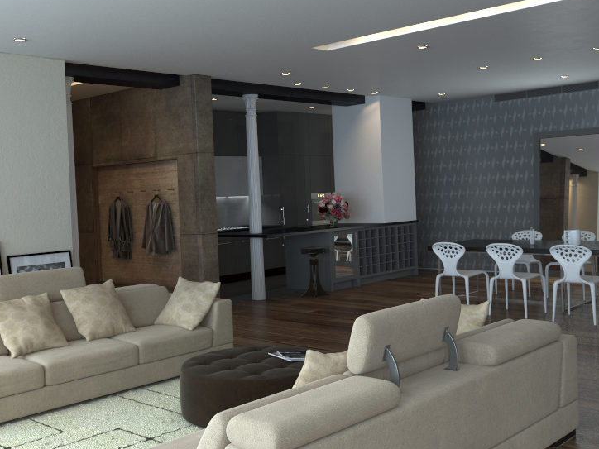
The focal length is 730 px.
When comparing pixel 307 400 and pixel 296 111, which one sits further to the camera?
pixel 296 111

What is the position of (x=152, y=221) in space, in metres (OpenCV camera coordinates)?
(-1.93, -0.04, 9.59)

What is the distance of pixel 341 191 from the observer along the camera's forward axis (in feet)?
40.7

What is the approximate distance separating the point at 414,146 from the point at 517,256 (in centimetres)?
560

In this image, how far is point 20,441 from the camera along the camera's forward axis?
4.53 metres

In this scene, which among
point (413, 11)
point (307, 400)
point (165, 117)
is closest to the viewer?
point (307, 400)

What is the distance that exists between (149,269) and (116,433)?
5408 millimetres

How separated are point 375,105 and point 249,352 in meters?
7.35

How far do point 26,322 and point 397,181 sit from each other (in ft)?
25.7

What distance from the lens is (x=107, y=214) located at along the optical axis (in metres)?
10.5

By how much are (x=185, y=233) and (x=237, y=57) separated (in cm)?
242

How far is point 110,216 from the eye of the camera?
33.9ft

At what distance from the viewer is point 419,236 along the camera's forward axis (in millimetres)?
13587

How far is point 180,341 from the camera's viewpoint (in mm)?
5938

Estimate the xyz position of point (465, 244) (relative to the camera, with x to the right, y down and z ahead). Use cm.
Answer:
(213, 25, 958)

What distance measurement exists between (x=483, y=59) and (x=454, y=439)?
647cm

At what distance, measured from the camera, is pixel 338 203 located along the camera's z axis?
444 inches

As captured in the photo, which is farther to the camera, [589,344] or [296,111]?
[296,111]

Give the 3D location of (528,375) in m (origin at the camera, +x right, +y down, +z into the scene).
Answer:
(1.19, 0.79, 3.92)

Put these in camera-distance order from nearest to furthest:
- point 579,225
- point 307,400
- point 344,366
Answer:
point 307,400, point 344,366, point 579,225

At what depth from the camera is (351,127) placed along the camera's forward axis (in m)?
12.2

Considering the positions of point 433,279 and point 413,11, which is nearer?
point 413,11

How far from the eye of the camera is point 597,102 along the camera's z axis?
11339 millimetres
